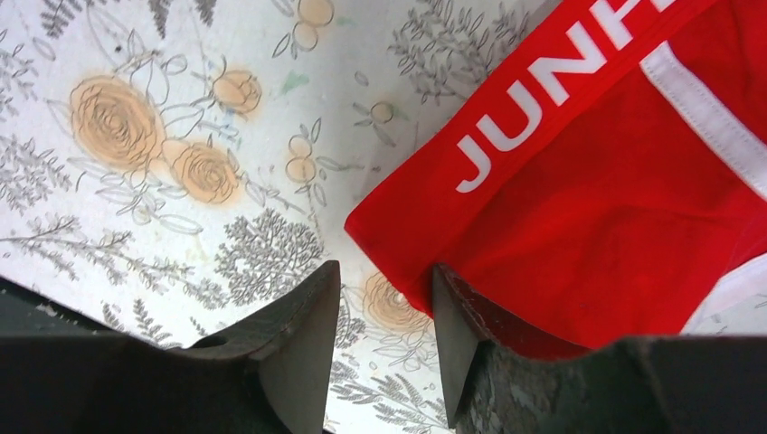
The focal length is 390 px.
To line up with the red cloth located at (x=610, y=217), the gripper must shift right.
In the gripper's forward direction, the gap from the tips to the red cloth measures 16 millimeters.
